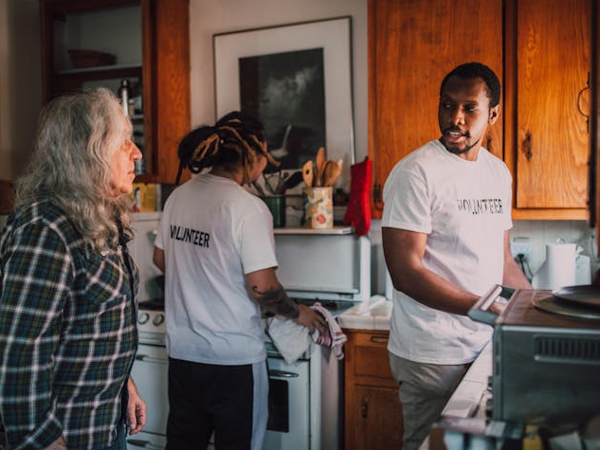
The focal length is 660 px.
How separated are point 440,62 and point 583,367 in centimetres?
200

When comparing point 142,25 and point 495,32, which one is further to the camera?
point 142,25

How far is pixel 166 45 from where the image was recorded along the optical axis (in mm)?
3400

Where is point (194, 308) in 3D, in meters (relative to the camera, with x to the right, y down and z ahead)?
(-0.36, 0.28, 2.23)

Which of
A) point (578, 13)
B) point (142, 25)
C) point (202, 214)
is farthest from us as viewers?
point (142, 25)

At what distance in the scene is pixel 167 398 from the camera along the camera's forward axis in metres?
2.87

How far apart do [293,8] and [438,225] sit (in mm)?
1942

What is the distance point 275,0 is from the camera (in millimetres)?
3454

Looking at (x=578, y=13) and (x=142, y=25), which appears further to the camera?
(x=142, y=25)

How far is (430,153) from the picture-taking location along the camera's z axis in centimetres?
192

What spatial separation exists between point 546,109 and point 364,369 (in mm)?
1289

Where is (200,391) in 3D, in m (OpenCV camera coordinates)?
(-0.34, 0.57, 2.25)

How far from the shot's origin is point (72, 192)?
136cm

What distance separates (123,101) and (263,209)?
160 cm

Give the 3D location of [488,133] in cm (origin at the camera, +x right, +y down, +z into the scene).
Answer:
(77, -38, 273)

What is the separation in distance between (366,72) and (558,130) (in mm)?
1009

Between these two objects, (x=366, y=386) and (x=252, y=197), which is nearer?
(x=252, y=197)

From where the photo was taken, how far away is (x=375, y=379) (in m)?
2.74

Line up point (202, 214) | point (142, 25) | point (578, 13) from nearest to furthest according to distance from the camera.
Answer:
point (202, 214), point (578, 13), point (142, 25)

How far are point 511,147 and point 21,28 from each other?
272 cm

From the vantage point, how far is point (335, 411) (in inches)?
110

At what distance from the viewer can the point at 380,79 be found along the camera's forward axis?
2867 mm

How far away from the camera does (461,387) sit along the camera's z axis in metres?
1.51
